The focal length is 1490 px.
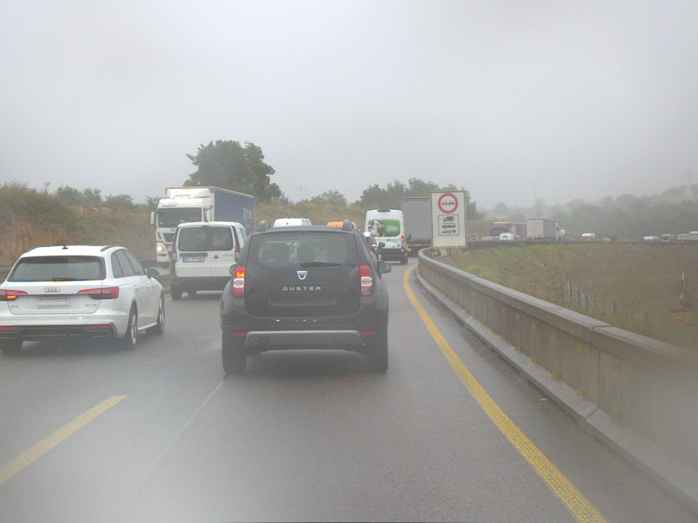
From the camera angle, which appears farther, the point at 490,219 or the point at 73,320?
the point at 490,219

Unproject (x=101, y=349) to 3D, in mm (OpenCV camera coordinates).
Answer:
(-3105, 1097, 18723)

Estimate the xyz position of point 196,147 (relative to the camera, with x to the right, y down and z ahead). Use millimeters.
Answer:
(-1561, -1159, 15330)

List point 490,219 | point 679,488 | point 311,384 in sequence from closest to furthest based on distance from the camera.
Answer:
point 679,488 → point 311,384 → point 490,219

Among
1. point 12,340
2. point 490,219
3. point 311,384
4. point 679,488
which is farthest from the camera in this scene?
point 490,219

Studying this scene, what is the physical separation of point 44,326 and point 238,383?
14.4 ft

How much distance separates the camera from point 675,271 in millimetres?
10156

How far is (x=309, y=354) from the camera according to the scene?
15.4 m

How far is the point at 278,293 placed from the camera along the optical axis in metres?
15.4

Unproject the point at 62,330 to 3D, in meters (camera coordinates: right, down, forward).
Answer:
(-3.62, 0.86, 18.83)

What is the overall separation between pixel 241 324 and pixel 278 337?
0.42 metres

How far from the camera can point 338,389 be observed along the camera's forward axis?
1534 centimetres

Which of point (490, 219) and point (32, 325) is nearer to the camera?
point (32, 325)

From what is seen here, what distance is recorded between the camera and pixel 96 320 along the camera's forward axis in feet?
61.6

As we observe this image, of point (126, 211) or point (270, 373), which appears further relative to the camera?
point (126, 211)

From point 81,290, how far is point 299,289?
14.8ft

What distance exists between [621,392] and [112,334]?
9.58 metres

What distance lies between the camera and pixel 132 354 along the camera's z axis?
1888cm

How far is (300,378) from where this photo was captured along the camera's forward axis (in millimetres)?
15401

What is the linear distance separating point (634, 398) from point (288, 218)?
7253mm

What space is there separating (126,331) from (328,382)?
4427mm

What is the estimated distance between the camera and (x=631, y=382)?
33.3 feet

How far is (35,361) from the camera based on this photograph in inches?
730
